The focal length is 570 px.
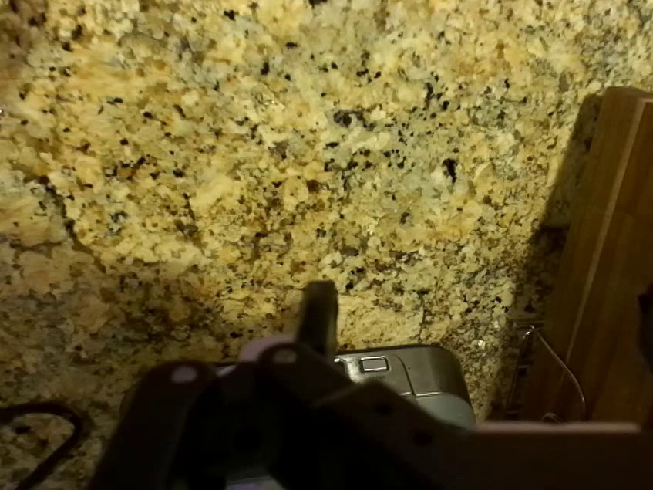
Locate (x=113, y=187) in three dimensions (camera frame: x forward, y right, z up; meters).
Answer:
(0.413, -0.147, 0.040)

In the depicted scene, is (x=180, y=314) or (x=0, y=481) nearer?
(x=180, y=314)

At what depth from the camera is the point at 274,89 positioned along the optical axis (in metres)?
0.397

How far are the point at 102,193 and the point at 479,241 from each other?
0.979 feet

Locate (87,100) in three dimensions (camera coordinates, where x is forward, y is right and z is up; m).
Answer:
(0.383, -0.152, 0.092)

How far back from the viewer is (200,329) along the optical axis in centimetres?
48.0

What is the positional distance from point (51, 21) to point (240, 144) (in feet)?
0.428

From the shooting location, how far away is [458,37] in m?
0.398

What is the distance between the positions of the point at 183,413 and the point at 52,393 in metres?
0.445

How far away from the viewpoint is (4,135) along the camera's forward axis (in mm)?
387

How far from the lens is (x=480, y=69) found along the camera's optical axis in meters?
0.411

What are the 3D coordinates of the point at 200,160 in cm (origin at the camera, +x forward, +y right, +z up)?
(41.2, -8.8, 5.9)

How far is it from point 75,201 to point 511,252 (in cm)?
34.9

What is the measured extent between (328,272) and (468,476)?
1.315 feet

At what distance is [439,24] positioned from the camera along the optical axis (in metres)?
0.391

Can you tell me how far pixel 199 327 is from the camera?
47.9cm

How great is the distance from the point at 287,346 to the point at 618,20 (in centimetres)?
41.5

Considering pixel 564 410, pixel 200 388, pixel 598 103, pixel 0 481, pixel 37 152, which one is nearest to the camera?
pixel 200 388

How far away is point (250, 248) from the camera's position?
451mm

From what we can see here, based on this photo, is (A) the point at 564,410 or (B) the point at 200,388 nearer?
(B) the point at 200,388

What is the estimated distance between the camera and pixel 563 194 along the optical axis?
0.472 m

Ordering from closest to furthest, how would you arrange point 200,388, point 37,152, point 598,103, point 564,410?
point 200,388
point 37,152
point 598,103
point 564,410
